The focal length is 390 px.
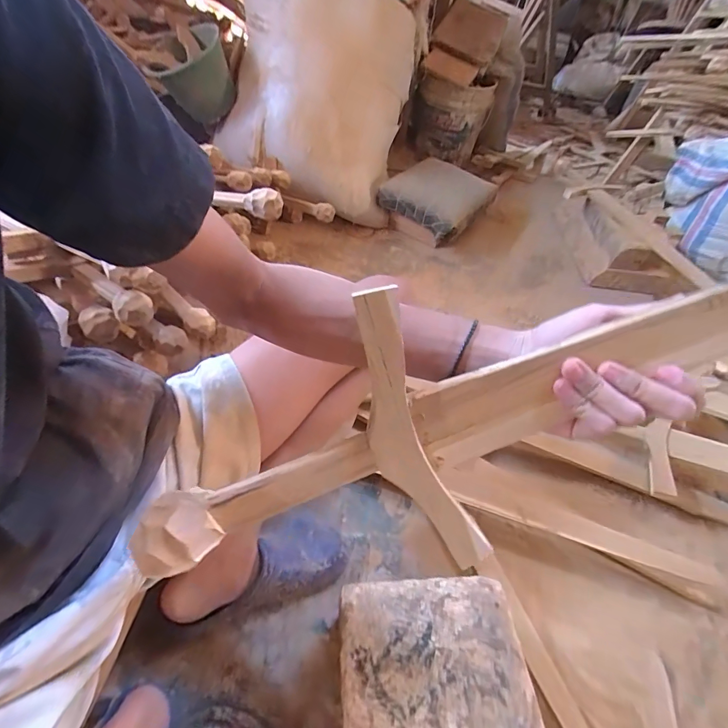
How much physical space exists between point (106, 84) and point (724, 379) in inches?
48.80

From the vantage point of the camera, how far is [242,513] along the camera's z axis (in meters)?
0.293

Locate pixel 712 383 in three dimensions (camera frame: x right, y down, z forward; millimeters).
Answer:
(770, 38, 875)

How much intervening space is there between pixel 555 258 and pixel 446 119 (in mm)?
766

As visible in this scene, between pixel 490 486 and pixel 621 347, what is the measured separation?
0.507m

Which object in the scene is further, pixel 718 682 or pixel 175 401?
pixel 718 682

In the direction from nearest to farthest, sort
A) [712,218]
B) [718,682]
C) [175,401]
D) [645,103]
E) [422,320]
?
[422,320]
[175,401]
[718,682]
[712,218]
[645,103]

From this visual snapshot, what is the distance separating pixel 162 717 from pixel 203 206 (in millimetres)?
583

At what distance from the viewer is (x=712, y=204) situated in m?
1.348

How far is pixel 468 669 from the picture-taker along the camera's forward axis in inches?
18.39

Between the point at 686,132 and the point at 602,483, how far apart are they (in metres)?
1.464

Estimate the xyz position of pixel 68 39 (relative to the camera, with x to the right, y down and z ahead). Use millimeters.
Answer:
(-140, -154, 179)

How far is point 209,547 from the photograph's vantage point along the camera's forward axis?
0.289m

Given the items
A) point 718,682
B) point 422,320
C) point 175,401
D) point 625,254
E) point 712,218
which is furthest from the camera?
point 712,218

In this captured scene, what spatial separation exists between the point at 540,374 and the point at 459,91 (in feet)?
5.347

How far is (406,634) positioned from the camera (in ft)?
1.585

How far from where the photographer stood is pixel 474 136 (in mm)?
1687

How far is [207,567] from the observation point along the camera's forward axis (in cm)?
52.6

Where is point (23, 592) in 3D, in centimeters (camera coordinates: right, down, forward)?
(-24.9, 16.6, 29.6)

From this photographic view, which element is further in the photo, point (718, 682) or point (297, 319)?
point (718, 682)

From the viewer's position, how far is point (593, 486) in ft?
2.613

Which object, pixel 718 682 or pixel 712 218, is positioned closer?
pixel 718 682

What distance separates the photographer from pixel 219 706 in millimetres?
553
